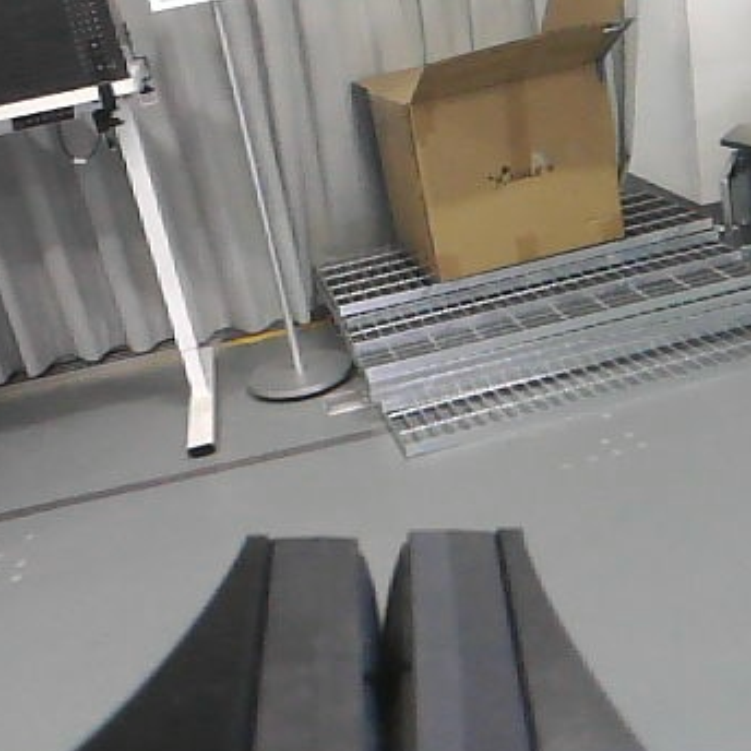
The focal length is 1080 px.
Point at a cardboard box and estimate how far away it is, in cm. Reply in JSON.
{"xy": [496, 136], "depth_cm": 252.8}
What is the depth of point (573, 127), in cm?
256.8
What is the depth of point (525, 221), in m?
2.617
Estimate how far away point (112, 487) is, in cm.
237.4
